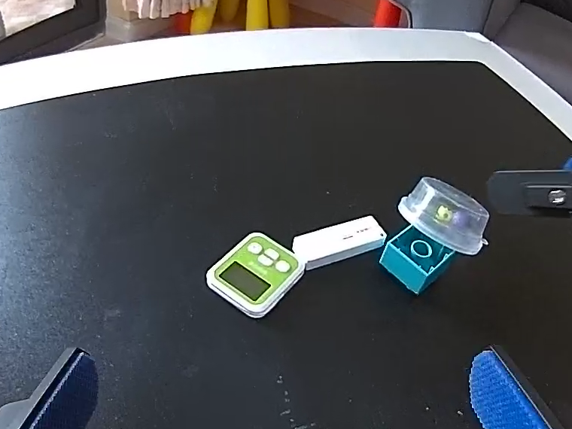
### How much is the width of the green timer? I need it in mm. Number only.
40

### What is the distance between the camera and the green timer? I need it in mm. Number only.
256

